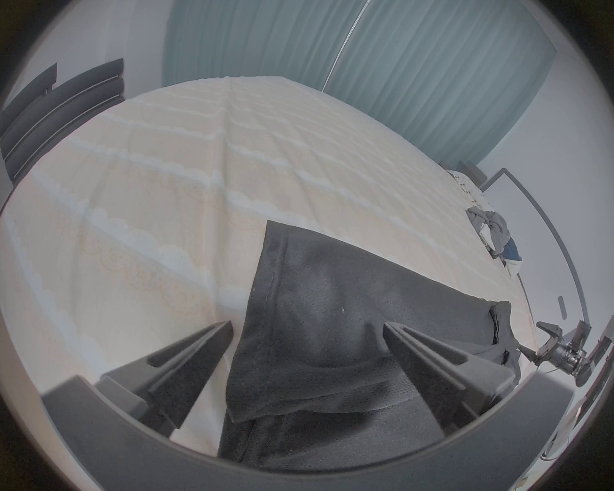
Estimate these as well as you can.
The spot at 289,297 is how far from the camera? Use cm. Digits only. 10.1
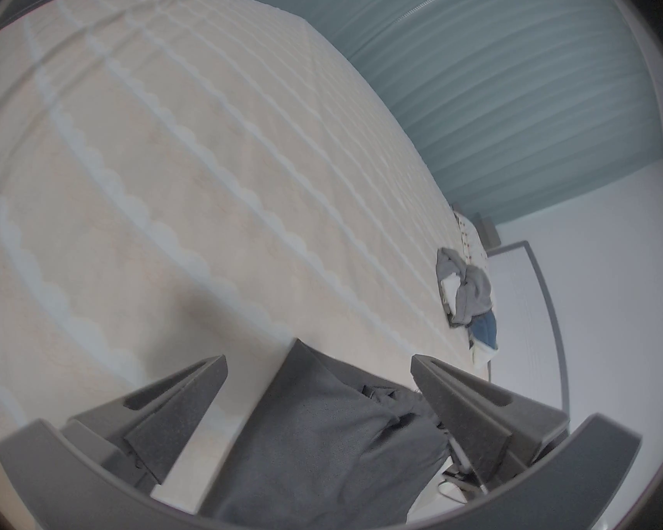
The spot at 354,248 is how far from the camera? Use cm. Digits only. 25.8
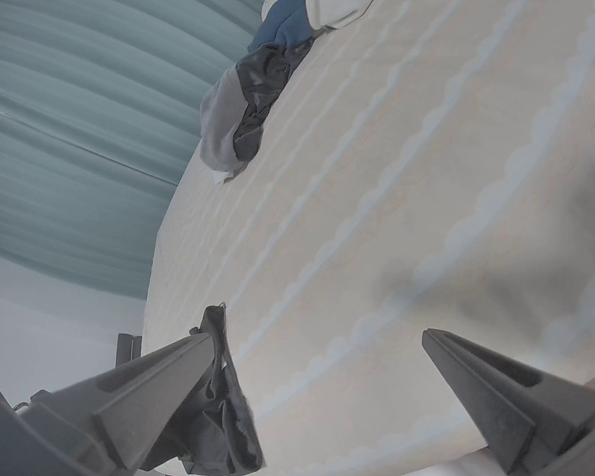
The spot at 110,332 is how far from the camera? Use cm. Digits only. 192.9
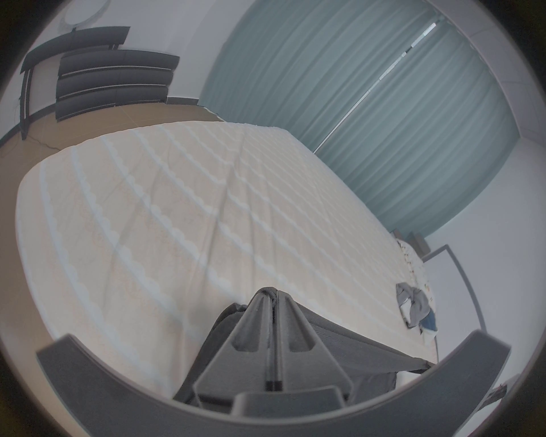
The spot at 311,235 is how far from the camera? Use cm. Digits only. 39.2
